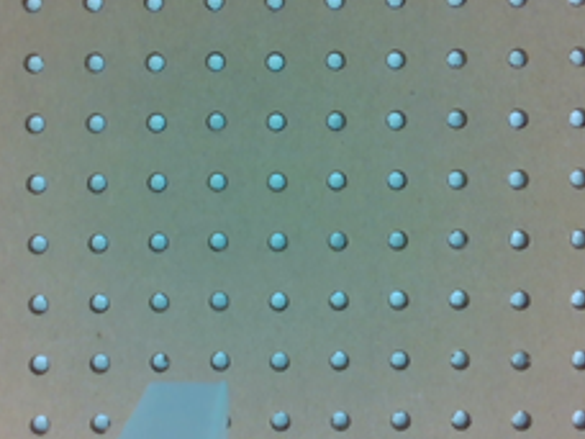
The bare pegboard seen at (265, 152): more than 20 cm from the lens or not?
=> Yes
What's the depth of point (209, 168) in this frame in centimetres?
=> 33.0 cm
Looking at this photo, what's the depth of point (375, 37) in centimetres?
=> 33.0 cm
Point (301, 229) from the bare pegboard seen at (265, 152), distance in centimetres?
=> 3.6 cm
